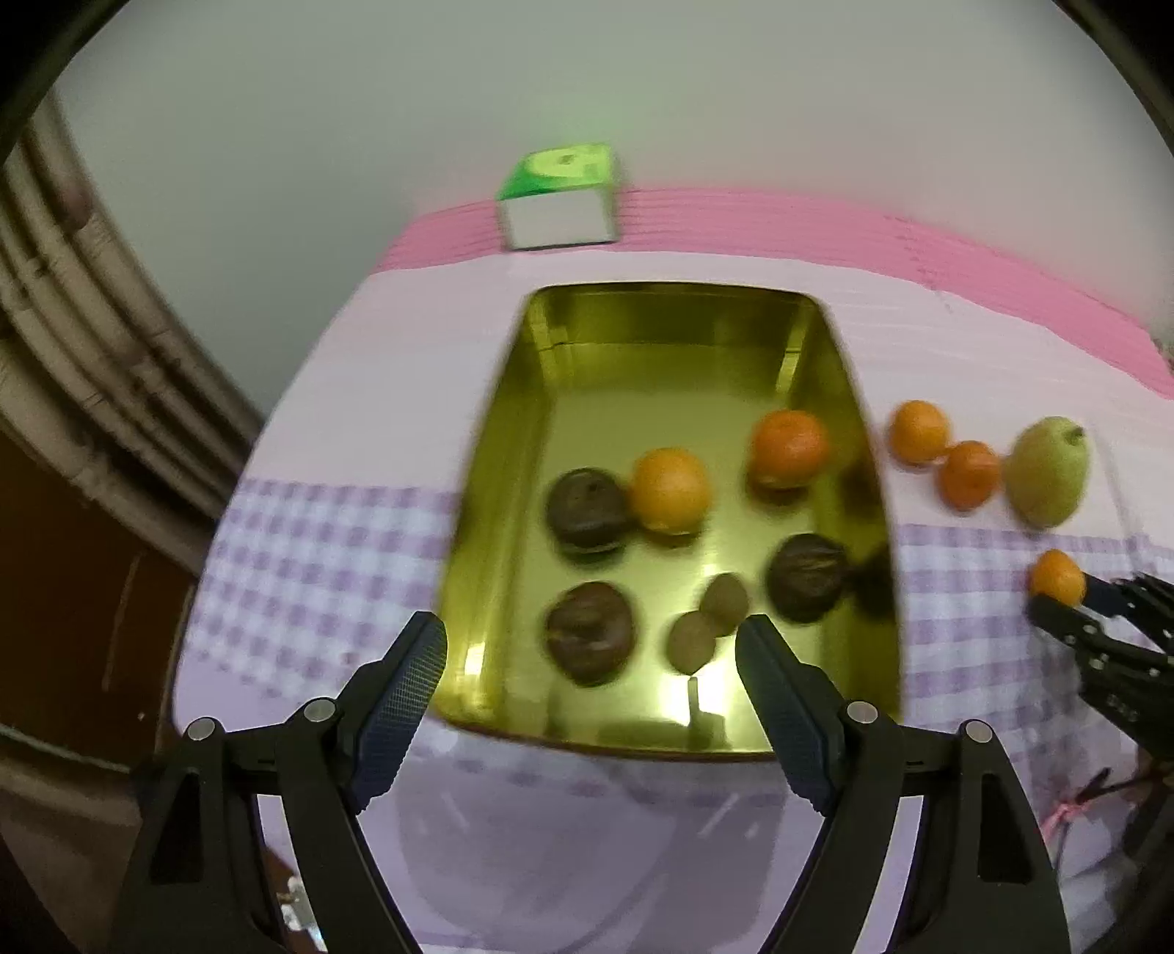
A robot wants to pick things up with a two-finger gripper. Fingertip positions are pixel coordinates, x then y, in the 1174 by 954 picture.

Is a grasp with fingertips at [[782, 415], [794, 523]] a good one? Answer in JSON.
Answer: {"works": true}

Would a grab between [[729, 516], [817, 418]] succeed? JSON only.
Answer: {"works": false, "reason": "blocked"}

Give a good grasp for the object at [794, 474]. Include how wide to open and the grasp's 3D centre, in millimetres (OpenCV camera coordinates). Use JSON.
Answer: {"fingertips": [[772, 405], [795, 535]], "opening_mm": 77, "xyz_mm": [99, -16, 210]}

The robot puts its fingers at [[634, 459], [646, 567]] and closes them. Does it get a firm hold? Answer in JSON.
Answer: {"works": true}

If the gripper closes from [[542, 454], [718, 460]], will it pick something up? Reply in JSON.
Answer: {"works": false, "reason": "slips"}

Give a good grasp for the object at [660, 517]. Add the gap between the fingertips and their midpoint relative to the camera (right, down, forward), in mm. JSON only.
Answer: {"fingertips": [[621, 462], [631, 572]], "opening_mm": 58, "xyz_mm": [18, 8, 208]}

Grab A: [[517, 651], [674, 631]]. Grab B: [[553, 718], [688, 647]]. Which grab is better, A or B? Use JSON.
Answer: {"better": "A", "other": "slips"}

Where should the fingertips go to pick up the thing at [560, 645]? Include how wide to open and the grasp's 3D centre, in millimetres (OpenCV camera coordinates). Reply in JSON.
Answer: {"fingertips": [[528, 669], [659, 600]], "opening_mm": 63, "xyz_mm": [3, 59, 185]}

